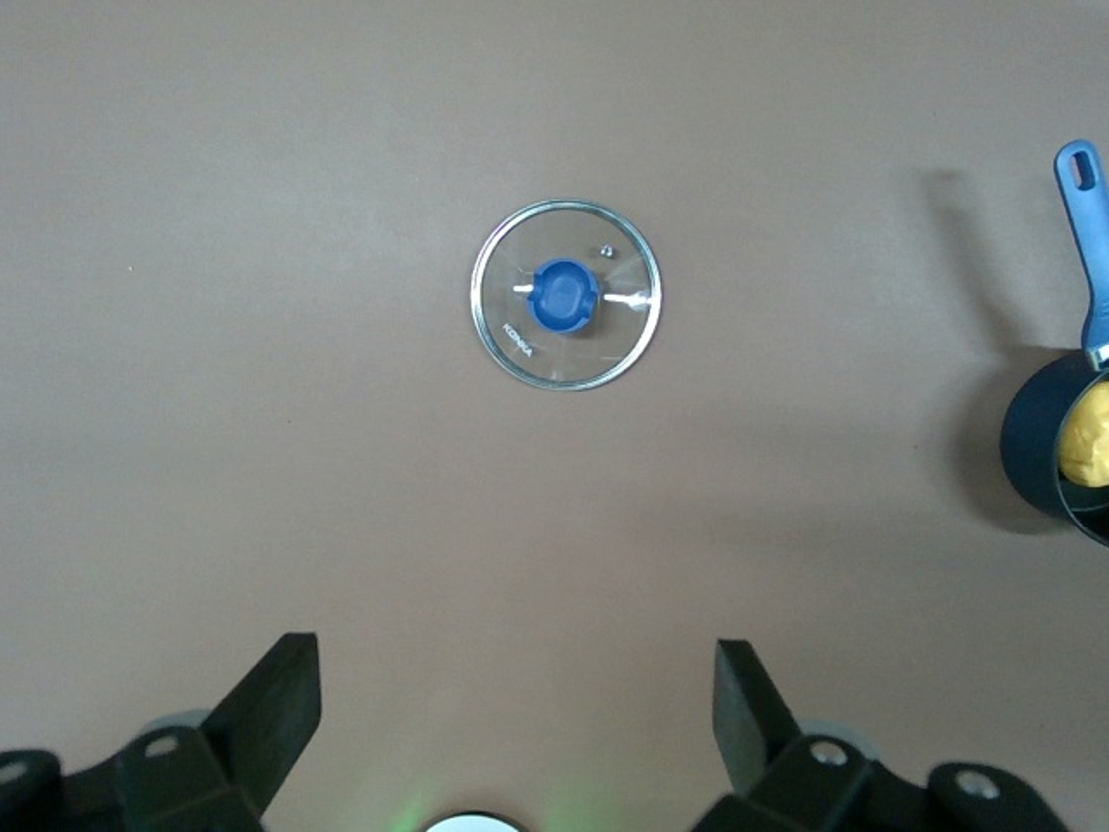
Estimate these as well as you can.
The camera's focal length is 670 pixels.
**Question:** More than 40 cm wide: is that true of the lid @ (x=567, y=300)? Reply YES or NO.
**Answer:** NO

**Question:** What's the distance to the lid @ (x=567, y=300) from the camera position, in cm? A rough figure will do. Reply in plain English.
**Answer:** Looks like 56 cm.

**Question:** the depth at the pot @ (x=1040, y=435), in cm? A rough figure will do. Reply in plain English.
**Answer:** It's 56 cm away.

